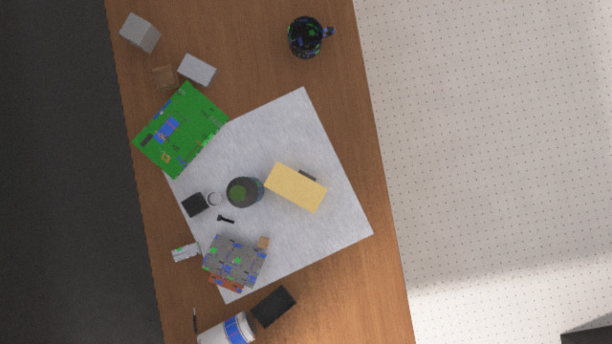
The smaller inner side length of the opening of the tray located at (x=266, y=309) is 0.049 m.
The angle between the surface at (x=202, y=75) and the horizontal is 0°.
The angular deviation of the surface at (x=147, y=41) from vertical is 0°.
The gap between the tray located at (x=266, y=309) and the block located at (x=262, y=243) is 0.090 m.
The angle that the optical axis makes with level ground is 89°.
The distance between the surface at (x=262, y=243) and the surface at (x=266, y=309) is 0.156 m.
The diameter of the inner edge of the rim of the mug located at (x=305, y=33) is 0.074 m.
